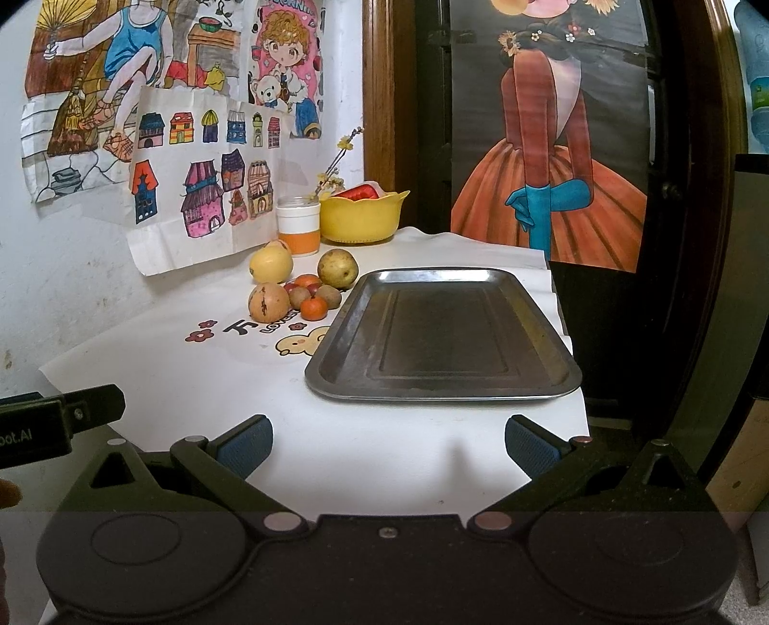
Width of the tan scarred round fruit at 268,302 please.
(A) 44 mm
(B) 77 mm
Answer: (A)
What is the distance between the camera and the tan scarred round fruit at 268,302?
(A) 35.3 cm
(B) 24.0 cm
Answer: (A)
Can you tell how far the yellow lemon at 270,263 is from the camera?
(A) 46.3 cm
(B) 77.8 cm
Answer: (A)
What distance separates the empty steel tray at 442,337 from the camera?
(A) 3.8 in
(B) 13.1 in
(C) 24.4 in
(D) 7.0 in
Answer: (B)
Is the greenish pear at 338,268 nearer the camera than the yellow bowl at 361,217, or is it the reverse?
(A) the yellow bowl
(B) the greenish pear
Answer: (B)
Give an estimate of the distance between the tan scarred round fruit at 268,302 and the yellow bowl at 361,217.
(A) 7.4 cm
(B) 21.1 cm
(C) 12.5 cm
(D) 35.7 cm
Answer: (D)
